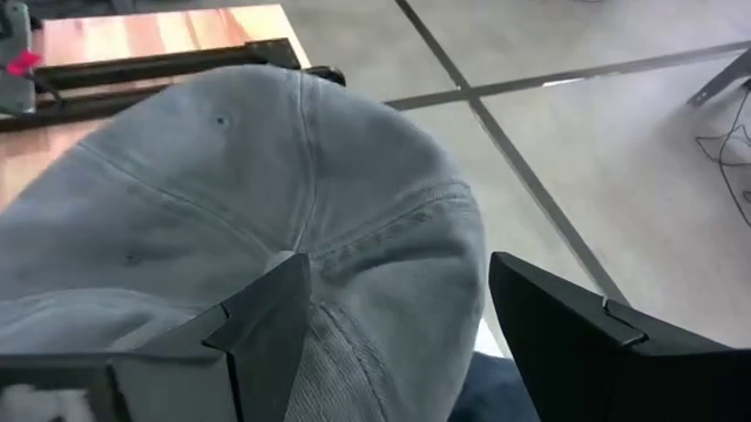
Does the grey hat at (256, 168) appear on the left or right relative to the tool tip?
left
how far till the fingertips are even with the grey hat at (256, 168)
around 1.7 inches
